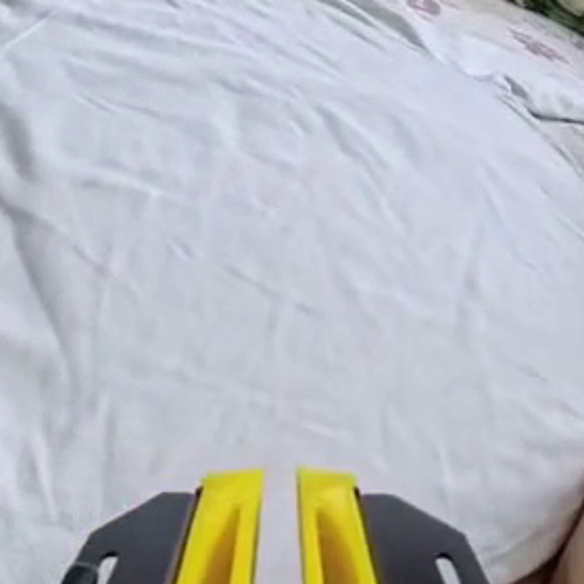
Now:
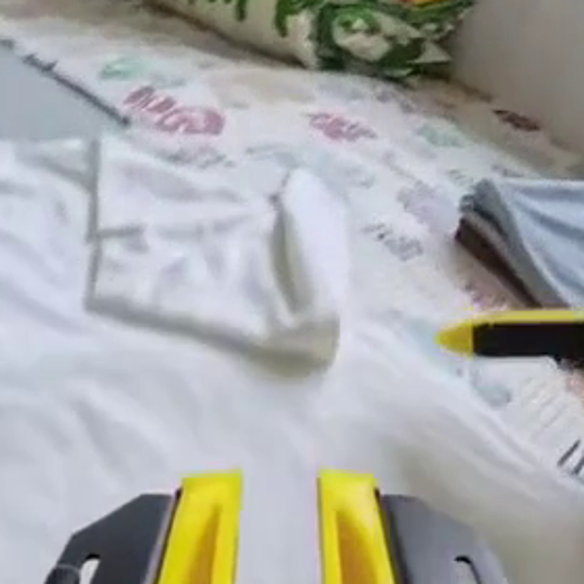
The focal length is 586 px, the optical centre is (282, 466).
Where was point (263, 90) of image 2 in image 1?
[474, 3]
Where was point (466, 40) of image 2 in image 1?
out of view
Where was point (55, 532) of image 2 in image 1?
[294, 171]
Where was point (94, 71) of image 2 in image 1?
out of view
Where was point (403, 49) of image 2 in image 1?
out of view
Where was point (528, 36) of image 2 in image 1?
out of view
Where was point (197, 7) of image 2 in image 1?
out of view
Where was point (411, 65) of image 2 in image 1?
out of view
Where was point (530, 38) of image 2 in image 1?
out of view
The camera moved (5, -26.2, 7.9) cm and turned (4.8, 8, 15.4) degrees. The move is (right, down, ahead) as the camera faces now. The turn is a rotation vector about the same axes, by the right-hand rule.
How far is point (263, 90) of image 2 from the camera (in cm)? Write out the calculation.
Same point in image 1: (474, 3)
Lens distortion: too large to triangulate
Estimated depth ≈ 134.0 cm
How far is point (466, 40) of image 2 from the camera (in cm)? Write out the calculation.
Same point in image 1: out of view, so can't triangulate
Estimated depth ≈ 185.9 cm
